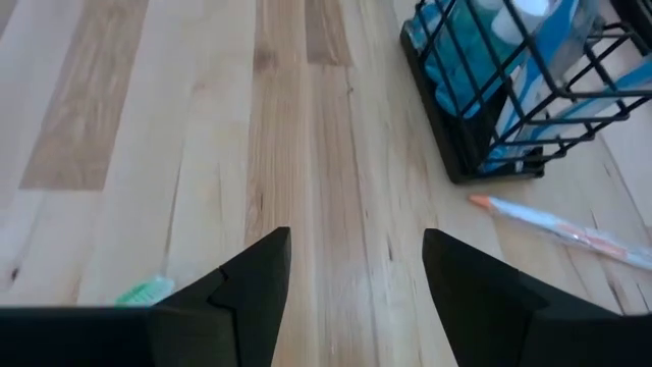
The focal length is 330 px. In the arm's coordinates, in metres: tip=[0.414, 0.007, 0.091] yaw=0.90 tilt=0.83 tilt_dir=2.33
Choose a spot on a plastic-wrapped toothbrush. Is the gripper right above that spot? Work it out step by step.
Plastic-wrapped toothbrush: pixel (581, 238)
Spot straight below the gripper: (317, 289)
Offset right in the picture ~ 0.195 m
Offset up in the picture ~ 0.040 m
Picture right, in the arm's axes = (cos(yaw), sin(yaw)) = (cos(0.90), sin(0.90)) = (0.622, 0.783)
Picture up, in the arm's axes = (-sin(yaw), cos(yaw)) = (-0.783, 0.622)
Move = offset right * picture right + offset up * picture up = 0.195 * (0.622, 0.783) + 0.040 * (-0.783, 0.622) = (0.090, 0.178) m
New position = tip + move = (0.414, 0.007) + (0.090, 0.178) = (0.504, 0.185) m
Length of the move = sqrt(0.090**2 + 0.178**2) = 0.199 m
Lined up (within 0.02 m)? 0.199 >= 0.02, so no
